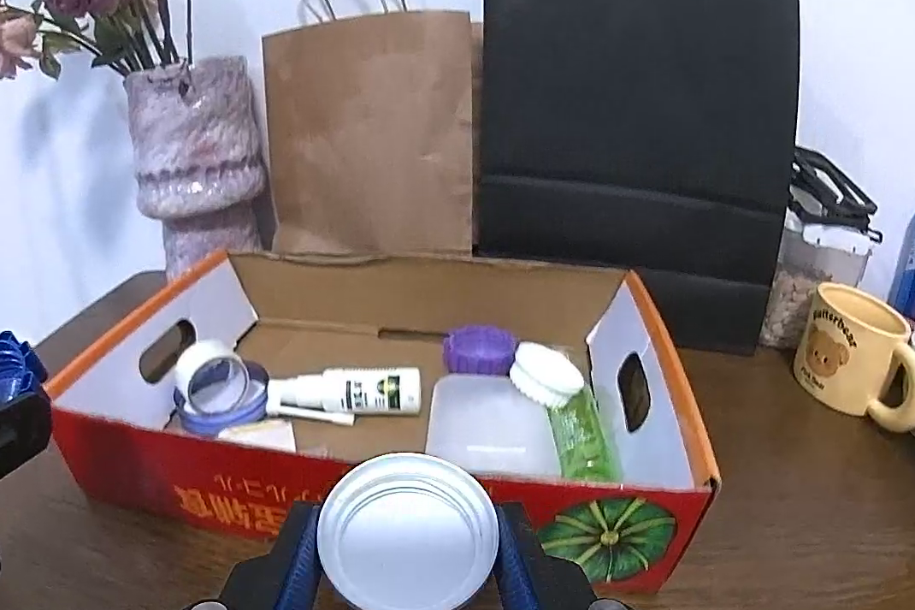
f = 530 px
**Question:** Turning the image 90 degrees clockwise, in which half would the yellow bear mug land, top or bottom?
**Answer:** bottom

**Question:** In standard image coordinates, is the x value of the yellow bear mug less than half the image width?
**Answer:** no

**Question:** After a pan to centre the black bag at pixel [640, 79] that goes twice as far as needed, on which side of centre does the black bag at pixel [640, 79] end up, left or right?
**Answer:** left

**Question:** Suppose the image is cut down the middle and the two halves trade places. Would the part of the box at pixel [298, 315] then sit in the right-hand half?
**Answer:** yes

